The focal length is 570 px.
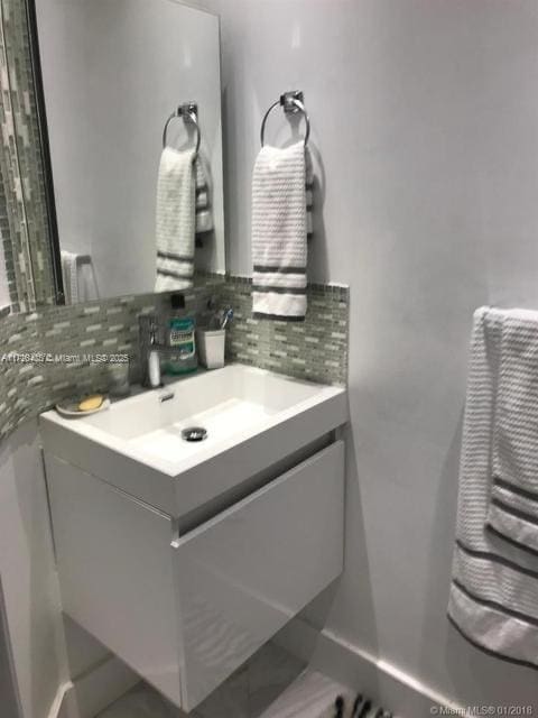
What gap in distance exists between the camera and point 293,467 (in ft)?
4.80

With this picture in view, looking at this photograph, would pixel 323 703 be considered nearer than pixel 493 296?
No

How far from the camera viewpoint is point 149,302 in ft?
5.34

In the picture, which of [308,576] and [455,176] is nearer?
[455,176]

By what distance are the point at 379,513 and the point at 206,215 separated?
0.98 m

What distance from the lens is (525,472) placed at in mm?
1174

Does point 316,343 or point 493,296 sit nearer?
point 493,296

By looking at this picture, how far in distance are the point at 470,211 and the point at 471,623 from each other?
931mm

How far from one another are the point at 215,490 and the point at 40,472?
1.63ft

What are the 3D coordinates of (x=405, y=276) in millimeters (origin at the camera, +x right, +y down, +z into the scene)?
(328, -198, 1376)

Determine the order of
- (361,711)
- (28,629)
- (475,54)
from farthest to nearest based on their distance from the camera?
(361,711) → (28,629) → (475,54)

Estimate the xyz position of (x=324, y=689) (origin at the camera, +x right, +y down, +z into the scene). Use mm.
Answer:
(173, 1031, 1784)

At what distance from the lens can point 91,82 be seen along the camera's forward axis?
136 cm

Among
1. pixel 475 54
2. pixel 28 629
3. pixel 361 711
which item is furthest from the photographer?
pixel 361 711

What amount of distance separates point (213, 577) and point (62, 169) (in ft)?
3.24

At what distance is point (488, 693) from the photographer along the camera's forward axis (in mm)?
1472

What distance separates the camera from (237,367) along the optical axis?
176cm

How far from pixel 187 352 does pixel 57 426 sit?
1.52 ft

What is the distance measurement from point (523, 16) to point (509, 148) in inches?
9.4

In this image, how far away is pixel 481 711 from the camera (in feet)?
4.92

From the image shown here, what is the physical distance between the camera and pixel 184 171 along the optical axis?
62.4 inches

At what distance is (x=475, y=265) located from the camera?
126 cm

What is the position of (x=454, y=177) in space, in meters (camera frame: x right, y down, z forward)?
(0.41, -0.40, 1.25)
